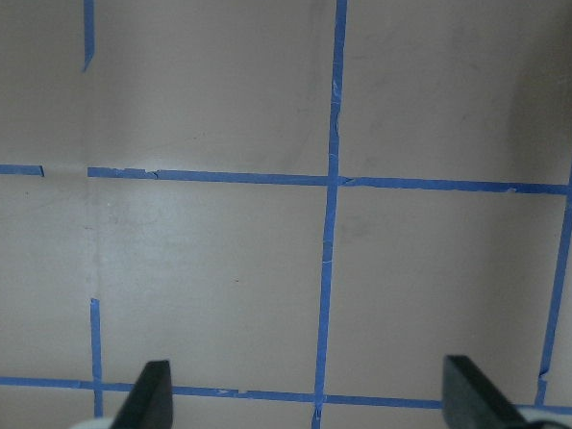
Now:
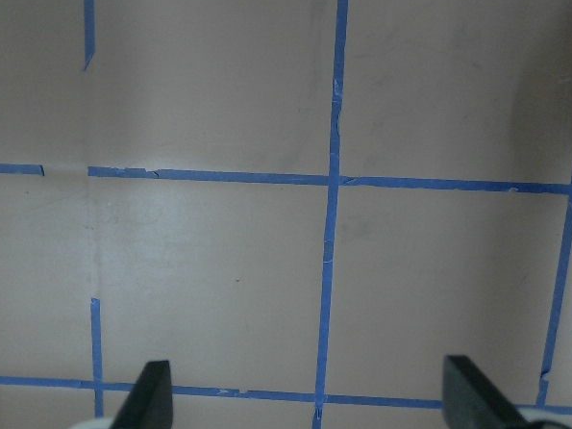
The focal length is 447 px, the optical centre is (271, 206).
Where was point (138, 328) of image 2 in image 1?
[138, 328]
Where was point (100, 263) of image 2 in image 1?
[99, 263]
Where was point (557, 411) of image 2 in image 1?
[556, 411]
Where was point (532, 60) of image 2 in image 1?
[530, 61]
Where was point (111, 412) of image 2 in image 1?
[110, 412]
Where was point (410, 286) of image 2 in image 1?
[409, 286]
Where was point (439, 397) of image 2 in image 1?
[439, 397]
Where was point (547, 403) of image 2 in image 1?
[546, 403]
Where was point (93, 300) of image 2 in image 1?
[93, 301]
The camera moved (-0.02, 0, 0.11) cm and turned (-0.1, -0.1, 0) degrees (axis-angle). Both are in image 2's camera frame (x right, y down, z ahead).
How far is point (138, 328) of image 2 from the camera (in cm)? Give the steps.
Match in image 1: (138, 328)
Lens distortion: small
Without the rotation = (138, 328) rotated by (0.1, 0.1, 0) degrees = (139, 327)
Shift in x = 139 - 138 = 1 px, too small to triangulate
Depth: about 48.7 cm
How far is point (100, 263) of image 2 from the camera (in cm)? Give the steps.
Match in image 1: (99, 263)
Lens distortion: small
Without the rotation = (99, 263) rotated by (0.1, 0.1, 0) degrees = (100, 262)
Shift in y = 262 - 263 = -1 px, too small to triangulate
Depth: about 47.5 cm
